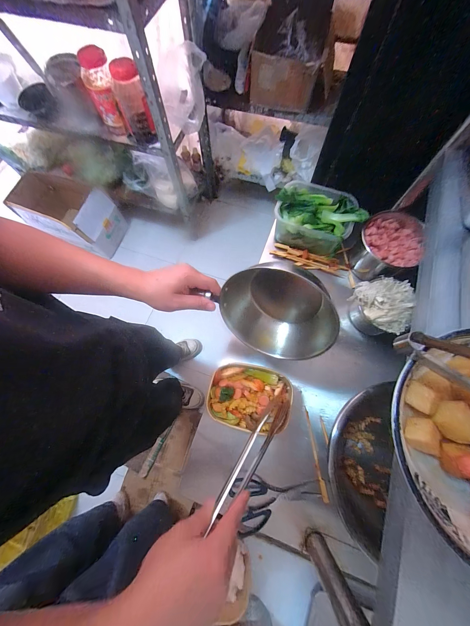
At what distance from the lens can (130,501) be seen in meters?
1.079

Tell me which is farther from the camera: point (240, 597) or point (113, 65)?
point (113, 65)

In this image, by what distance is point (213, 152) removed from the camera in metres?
1.419

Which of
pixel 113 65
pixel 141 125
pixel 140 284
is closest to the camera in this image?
pixel 140 284

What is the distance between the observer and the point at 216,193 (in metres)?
1.670

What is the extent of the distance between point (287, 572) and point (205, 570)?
414 millimetres

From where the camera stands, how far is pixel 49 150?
1.312 m

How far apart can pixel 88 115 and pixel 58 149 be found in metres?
0.519

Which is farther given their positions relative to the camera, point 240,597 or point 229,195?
point 229,195

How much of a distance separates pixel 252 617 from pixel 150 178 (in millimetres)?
1673

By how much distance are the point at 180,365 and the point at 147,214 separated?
1000mm

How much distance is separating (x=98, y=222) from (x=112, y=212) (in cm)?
11.2

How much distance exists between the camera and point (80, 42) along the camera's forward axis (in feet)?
3.242

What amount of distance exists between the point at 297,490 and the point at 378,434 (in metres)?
0.203

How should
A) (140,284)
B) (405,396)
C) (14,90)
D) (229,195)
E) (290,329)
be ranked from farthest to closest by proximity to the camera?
(229,195) → (14,90) → (290,329) → (140,284) → (405,396)

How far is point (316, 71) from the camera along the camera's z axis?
925 mm

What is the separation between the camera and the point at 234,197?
172.1 centimetres

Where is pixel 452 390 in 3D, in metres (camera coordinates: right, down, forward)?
(0.224, 0.079, 0.233)

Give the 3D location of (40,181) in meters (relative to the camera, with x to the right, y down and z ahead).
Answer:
(-1.244, -0.844, 1.444)

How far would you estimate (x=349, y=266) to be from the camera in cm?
60.6

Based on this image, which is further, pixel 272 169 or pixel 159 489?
pixel 272 169

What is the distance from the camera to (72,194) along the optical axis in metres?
1.513

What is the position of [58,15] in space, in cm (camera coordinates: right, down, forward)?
(-53.0, -89.4, 67.9)
